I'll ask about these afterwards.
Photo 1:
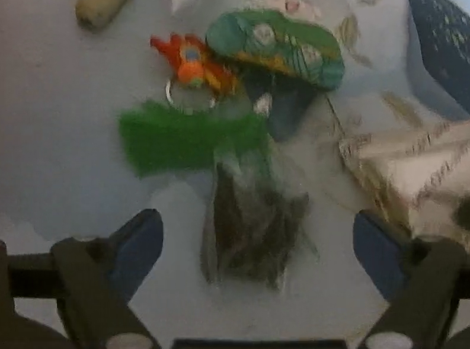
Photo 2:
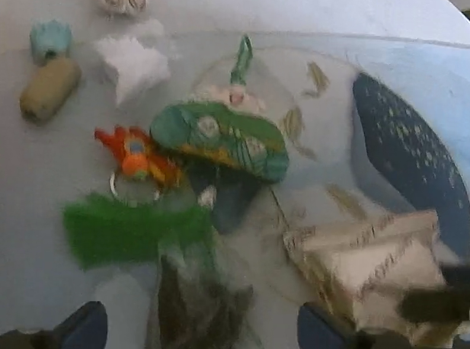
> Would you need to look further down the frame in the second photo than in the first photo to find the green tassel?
yes
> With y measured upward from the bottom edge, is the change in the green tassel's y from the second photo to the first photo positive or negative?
positive
